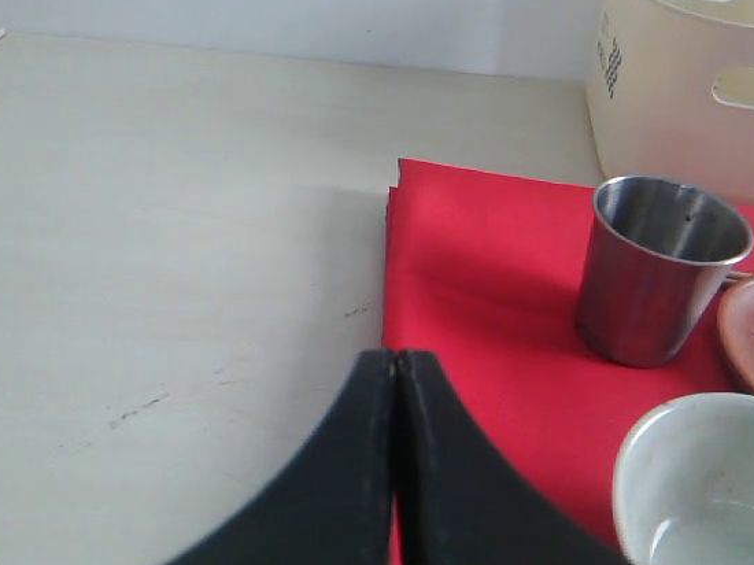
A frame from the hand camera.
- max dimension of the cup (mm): 99
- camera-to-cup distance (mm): 316
